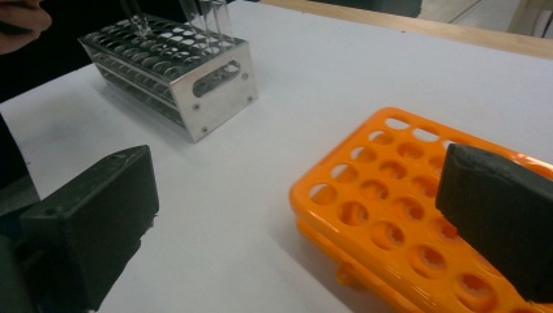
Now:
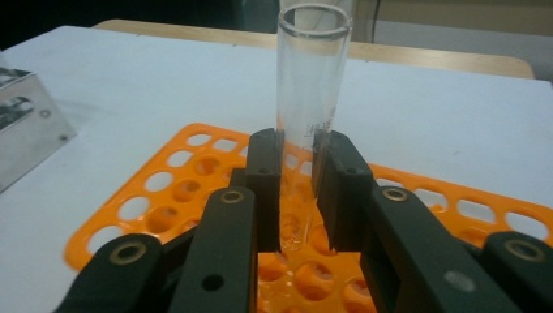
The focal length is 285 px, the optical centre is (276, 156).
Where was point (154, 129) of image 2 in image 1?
[326, 105]
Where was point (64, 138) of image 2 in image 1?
[250, 99]
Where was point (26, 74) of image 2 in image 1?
[242, 42]
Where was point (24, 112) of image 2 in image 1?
[231, 74]
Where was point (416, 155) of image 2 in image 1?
out of view
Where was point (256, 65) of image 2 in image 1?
[428, 56]
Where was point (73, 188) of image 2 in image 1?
[260, 143]
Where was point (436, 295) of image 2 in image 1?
on the gripper
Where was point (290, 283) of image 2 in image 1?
hidden
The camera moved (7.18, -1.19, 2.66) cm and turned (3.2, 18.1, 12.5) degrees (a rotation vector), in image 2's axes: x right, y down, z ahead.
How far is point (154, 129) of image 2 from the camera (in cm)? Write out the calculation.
Match in image 1: (326, 105)
Lens distortion: small
With the camera's turn undone = (326, 105) rotated by (-3.2, -18.1, -12.5) degrees = (225, 122)
Parallax in x = 225 - 154 = 71 px
Pixels from centre = 225 - 276 = -51 px
Depth = (focal length * move right - pixels from centre * move ahead) / parallax = (285 * 7.18 - (-51) * 2.66) / 71 = (2046.3 - (-135.66)) / 71 = 2181.96 / 71 = 30.7 cm
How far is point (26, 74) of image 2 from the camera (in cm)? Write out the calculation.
Match in image 1: (242, 42)
Lens distortion: small
With the camera's turn undone = (242, 42) rotated by (-3.2, -18.1, -12.5) degrees = (121, 70)
Parallax in x = 121 - 26 = 95 px
Pixels from centre = 121 - 276 = -155 px
Depth = (focal length * move right - pixels from centre * move ahead) / parallax = (285 * 7.18 - (-155) * 2.66) / 95 = (2046.3 - (-412.3)) / 95 = 2458.6 / 95 = 25.9 cm
